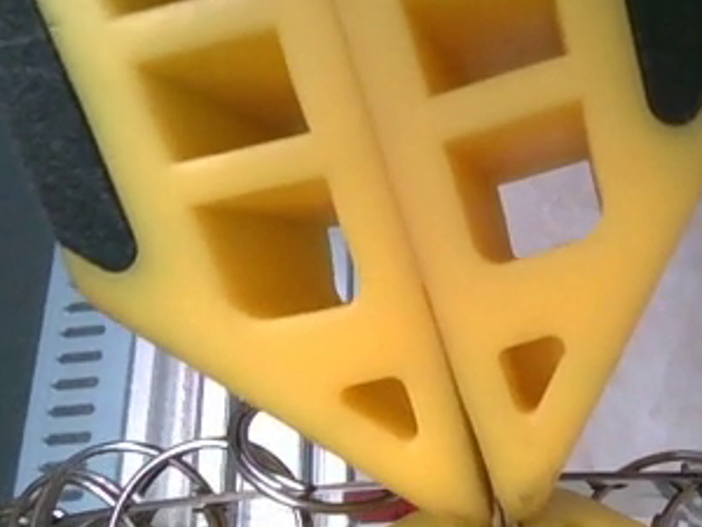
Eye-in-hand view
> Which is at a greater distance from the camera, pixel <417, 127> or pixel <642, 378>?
pixel <642, 378>
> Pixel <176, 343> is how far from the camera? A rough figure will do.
around 73 mm
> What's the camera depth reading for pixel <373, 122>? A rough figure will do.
around 65 mm
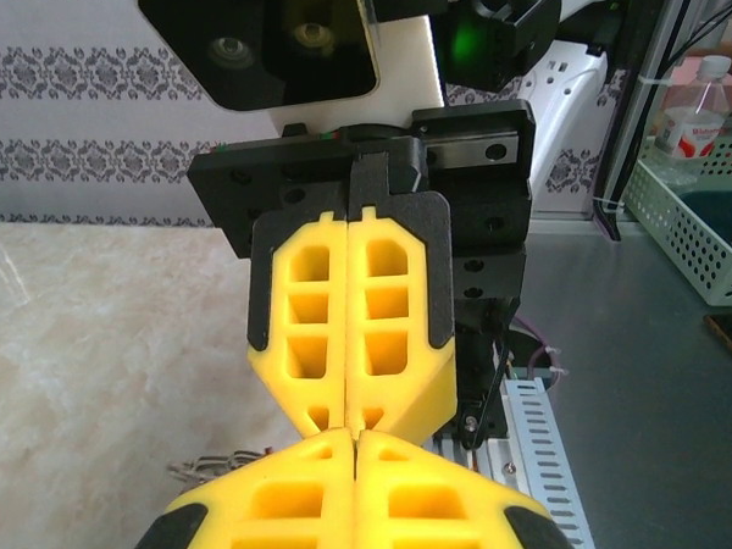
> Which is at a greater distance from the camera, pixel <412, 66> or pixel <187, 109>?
pixel <187, 109>
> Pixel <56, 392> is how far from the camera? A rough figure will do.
around 478 mm
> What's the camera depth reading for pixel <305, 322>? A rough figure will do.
around 125 mm
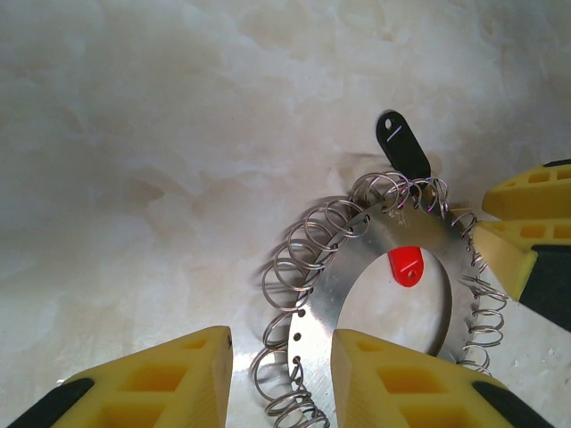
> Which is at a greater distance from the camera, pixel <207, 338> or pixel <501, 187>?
pixel <501, 187>
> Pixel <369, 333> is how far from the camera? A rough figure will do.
around 194 mm
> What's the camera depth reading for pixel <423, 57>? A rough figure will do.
around 197 mm
